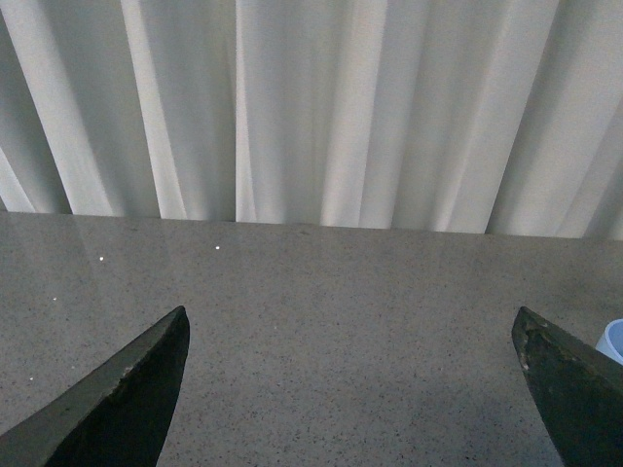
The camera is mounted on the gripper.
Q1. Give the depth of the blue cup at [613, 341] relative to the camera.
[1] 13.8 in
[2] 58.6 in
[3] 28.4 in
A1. [1]

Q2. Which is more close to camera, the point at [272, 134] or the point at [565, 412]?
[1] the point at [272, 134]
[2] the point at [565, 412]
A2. [2]

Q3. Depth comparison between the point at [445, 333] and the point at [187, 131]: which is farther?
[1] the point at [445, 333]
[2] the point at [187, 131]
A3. [2]

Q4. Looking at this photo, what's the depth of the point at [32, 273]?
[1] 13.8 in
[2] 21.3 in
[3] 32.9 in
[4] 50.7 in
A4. [2]

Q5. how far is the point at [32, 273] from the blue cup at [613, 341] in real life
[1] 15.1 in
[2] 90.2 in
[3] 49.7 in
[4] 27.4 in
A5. [4]

